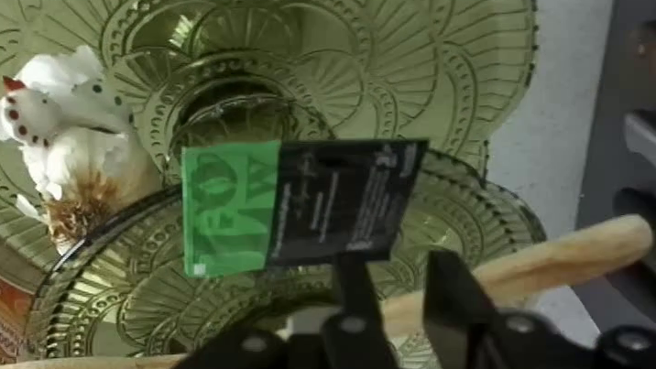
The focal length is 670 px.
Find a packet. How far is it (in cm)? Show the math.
Pixel: (322, 200)
Endpoints: (183, 212), (408, 200)
Span in pixels = sqrt((408 - 183)^2 + (212 - 200)^2) = 225 px
Real span ≈ 7.7 cm
Depth = focal length * real span / span in pixels = 670 * 7.7 / 225 = 22.9 cm
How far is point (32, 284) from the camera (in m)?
0.384
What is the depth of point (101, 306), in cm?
24.8
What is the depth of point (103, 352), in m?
0.265
